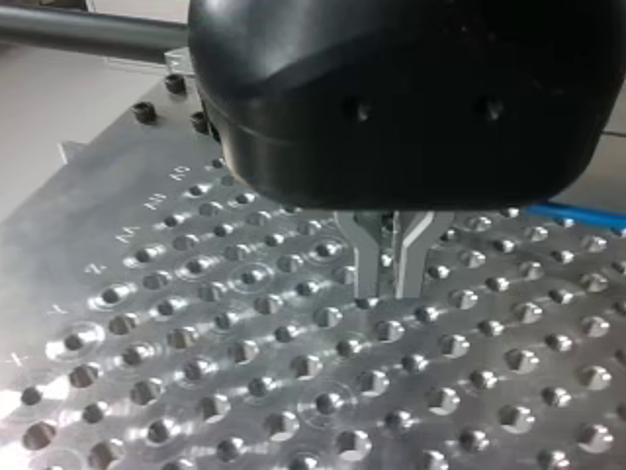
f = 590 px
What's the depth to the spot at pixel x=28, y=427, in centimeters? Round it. Close to 17 cm.
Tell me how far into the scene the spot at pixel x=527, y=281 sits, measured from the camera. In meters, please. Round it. 0.20 m or so.
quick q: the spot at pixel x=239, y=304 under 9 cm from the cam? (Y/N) N
